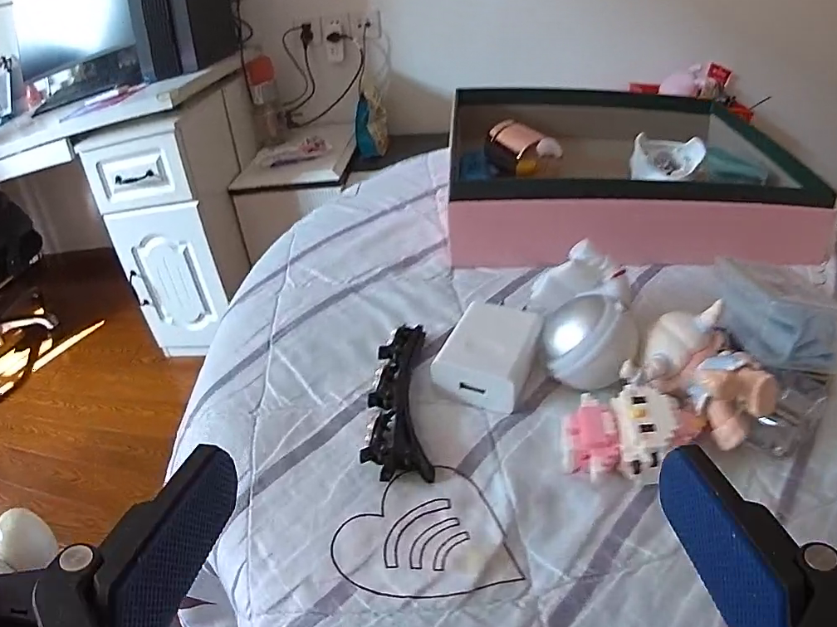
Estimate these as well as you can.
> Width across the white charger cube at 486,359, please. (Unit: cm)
4.0
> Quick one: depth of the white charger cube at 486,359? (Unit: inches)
8.9
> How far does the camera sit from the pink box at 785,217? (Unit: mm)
288
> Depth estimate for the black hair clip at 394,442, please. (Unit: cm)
19.9
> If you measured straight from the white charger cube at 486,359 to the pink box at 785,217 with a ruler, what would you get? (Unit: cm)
23.7
